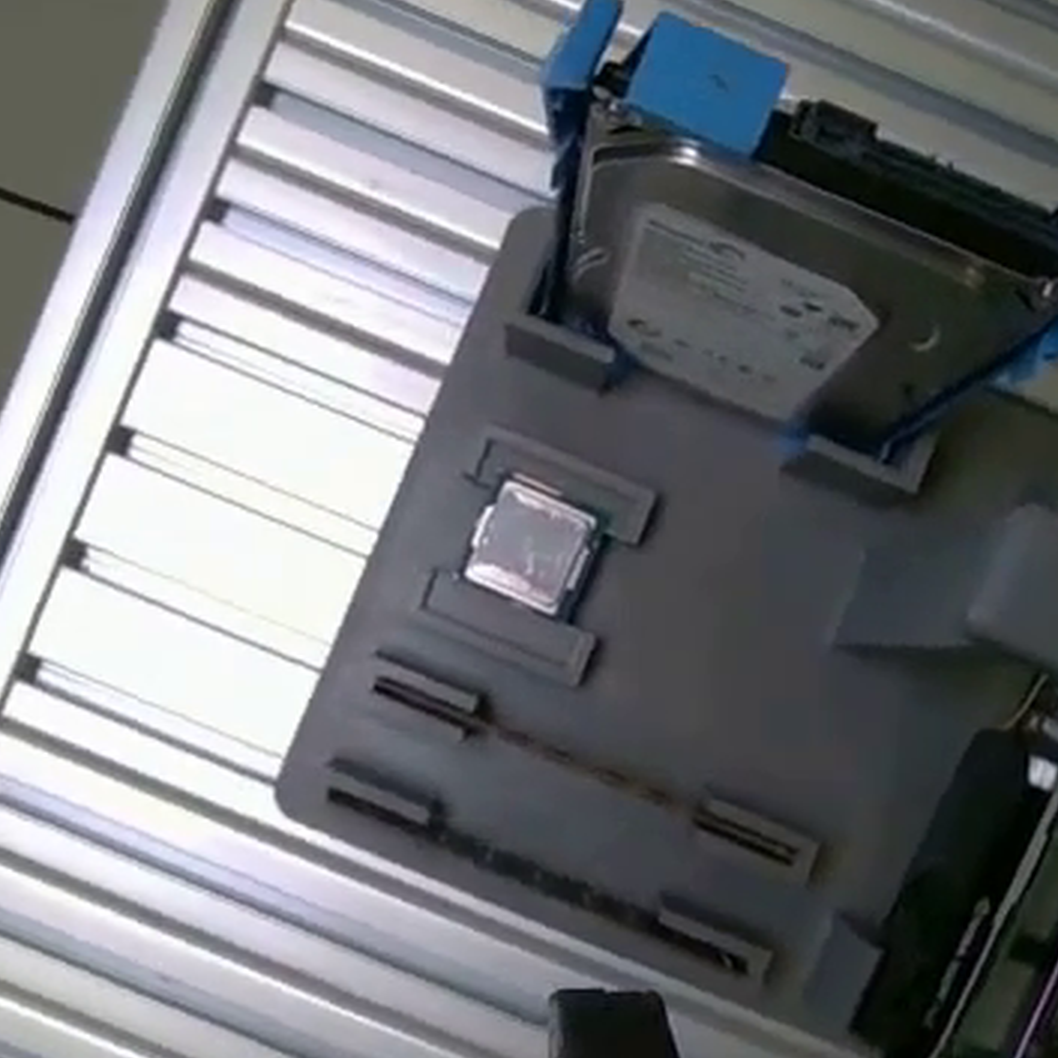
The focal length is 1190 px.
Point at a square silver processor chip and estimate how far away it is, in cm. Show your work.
Pixel: (531, 546)
Endpoints: (478, 519), (582, 571)
Apparent size = √((582 - 478)² + (571 - 519)²) = 116 px
Actual size ≈ 3.5 cm
Distance = focal length × actual size / apparent size = 1190 × 3.5 / 116 = 35.9 cm
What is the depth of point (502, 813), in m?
0.37
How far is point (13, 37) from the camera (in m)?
1.17
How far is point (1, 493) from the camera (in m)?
0.37
